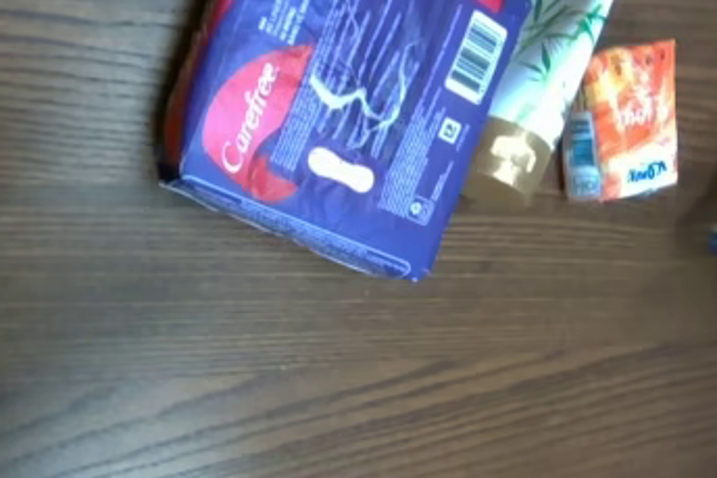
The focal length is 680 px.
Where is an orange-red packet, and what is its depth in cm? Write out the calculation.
Location: (620, 140)
Edge pixels: (617, 48), (621, 196)
Size in the image = √((621 − 617)² + (196 − 48)²) = 148 px
Physical size ≈ 7.0 cm
Depth = focal length × physical size ÷ size in the image = 680 × 7.0 ÷ 148 = 32.2 cm
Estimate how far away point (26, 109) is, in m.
0.28
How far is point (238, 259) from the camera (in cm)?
32.0
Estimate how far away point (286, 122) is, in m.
0.25
